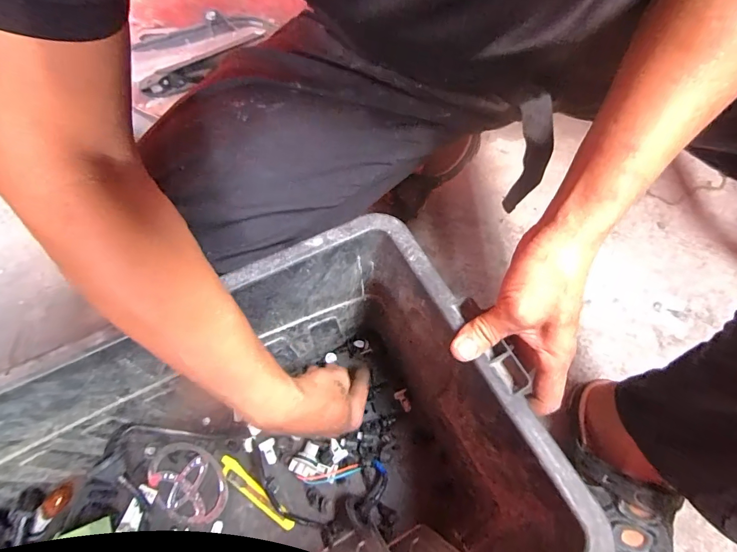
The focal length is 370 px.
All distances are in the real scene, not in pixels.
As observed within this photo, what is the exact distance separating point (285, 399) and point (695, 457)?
36.4cm

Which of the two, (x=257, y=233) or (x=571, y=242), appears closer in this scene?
(x=571, y=242)

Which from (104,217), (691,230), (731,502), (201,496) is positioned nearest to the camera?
(104,217)

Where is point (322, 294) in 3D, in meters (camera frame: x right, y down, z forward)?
(-0.049, 0.020, 0.405)

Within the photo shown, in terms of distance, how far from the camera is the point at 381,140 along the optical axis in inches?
14.38

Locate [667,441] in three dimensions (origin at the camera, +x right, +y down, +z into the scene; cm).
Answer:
(28.1, 15.6, 35.2)

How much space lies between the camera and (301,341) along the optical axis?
45.7 cm

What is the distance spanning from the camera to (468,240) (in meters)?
0.62

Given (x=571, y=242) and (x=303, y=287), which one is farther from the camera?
(x=303, y=287)

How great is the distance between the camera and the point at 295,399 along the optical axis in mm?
328

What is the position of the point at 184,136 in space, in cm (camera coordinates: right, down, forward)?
(-15.7, -12.0, 31.9)

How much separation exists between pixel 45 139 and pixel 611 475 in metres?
0.55

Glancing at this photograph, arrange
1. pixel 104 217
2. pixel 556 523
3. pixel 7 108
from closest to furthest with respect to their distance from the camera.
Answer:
pixel 7 108
pixel 104 217
pixel 556 523

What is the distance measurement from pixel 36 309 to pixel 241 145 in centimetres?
48.8

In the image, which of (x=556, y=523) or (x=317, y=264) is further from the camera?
(x=317, y=264)

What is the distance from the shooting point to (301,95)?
0.34 m

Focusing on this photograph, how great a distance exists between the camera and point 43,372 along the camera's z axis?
0.965 feet

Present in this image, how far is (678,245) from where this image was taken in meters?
0.61

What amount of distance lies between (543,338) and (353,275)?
0.642 ft

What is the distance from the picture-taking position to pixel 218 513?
0.43m

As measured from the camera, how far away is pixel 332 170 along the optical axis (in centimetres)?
35.9

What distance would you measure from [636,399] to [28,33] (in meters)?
0.54

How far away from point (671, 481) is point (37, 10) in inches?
22.07
